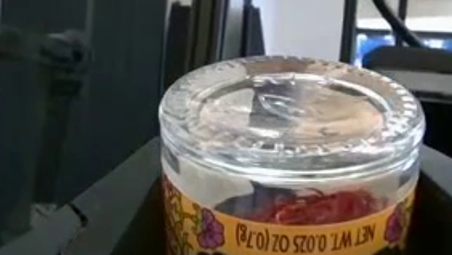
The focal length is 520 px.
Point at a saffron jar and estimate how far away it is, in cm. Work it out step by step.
Position in the image: (292, 132)
Opposite edges: (165, 211), (409, 211)
Size in the image = 409 - 165 = 244 px
True size ≈ 3.6 cm
Depth = focal length * true size / size in the image = 520 * 3.6 / 244 = 7.7 cm
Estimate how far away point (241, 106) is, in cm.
8.2
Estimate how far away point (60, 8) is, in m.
3.02
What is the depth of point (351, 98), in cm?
8.3
